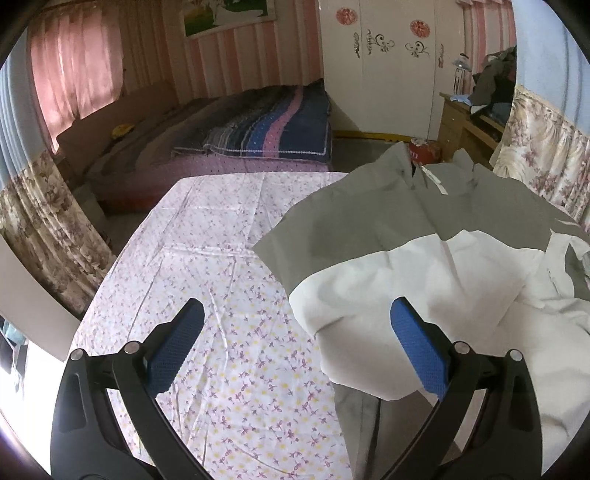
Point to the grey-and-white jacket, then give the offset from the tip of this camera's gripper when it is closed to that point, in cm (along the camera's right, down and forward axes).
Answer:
(423,258), offset (11.2, -1.6, 4.6)

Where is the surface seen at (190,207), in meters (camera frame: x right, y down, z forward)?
(-0.175, -0.049, 0.349)

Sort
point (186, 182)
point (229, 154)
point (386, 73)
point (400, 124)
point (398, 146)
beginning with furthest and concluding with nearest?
point (400, 124) > point (386, 73) > point (229, 154) > point (186, 182) > point (398, 146)

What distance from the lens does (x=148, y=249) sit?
0.287 m

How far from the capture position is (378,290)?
16.9 centimetres

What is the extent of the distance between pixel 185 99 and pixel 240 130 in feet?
7.856

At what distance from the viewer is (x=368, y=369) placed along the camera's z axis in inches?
5.26

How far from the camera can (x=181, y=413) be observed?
13.7cm

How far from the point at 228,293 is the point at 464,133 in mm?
1840

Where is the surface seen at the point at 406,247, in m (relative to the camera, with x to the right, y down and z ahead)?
(0.099, 0.010, 0.186)

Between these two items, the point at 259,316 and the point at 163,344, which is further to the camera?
the point at 259,316

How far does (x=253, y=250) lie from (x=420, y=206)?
207mm

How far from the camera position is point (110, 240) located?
1.381 m

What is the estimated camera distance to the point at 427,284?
16.5 cm

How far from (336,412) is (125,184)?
1.860 m

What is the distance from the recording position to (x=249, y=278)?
243 millimetres

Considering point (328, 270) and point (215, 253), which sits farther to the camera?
point (215, 253)

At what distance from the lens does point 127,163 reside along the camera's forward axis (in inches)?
50.03
